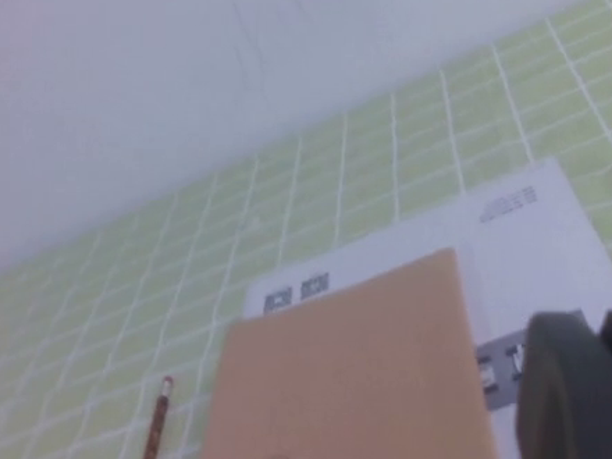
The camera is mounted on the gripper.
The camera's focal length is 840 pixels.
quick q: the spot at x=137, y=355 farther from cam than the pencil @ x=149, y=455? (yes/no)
Yes

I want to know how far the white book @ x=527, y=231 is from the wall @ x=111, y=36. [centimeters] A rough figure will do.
Approximately 47 cm.

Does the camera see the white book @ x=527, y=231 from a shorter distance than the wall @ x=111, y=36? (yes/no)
Yes

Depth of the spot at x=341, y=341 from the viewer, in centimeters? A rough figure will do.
About 44 cm from the camera.

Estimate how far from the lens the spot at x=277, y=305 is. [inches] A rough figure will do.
Roughly 20 in.

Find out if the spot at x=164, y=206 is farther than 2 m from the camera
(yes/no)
No

